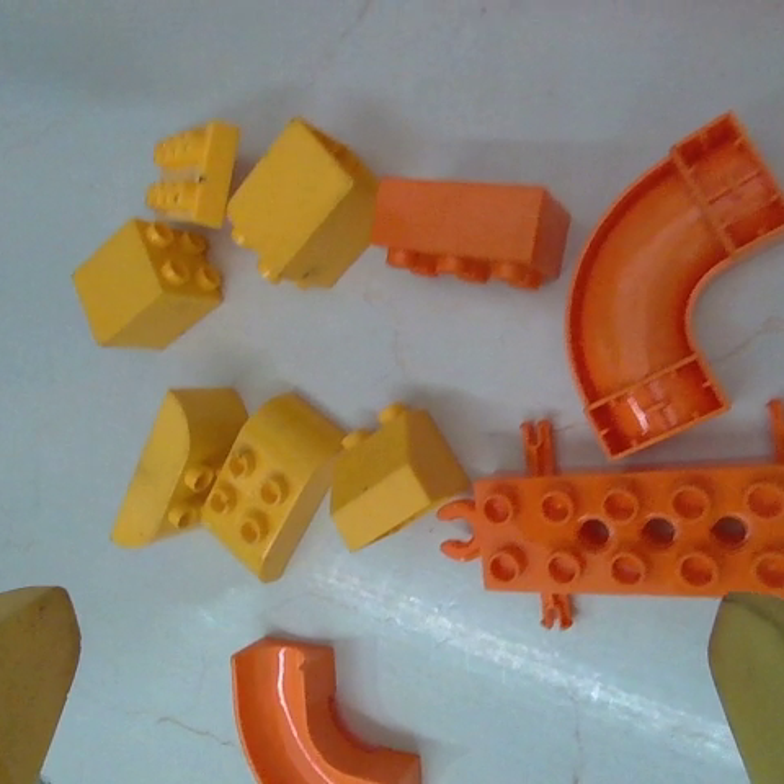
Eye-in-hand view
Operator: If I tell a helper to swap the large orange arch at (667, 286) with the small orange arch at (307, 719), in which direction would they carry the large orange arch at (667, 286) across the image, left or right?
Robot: Left.
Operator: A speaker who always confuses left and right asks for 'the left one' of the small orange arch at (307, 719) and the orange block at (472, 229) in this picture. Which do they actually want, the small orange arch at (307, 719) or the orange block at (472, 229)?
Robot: The orange block.
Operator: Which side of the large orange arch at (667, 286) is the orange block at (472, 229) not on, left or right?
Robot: Right.
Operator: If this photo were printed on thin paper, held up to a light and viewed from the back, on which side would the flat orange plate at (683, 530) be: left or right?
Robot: Left.
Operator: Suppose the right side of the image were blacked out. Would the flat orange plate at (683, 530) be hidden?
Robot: Yes.
